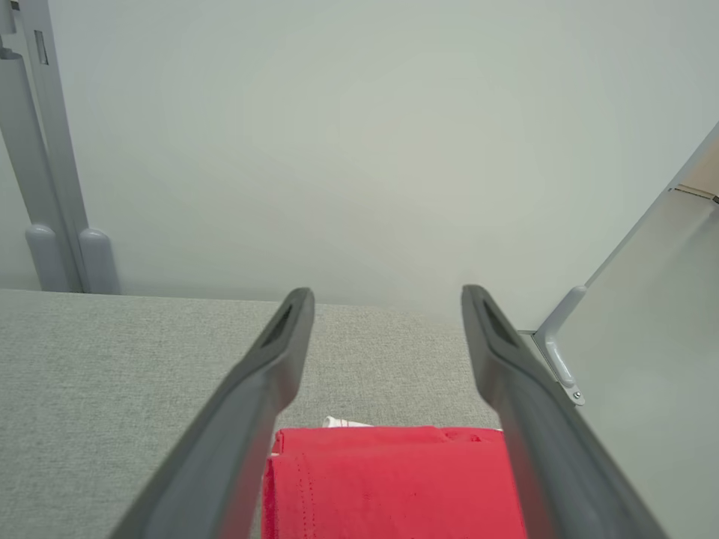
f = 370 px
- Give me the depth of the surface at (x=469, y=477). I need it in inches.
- 8.5 inches
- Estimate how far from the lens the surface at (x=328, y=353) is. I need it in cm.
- 34.1 centimeters
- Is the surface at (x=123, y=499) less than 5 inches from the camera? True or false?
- False
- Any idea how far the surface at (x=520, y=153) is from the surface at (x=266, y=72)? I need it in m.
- 0.411 meters
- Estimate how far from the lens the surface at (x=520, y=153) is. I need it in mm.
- 599 millimeters
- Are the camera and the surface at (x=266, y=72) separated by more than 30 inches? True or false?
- False
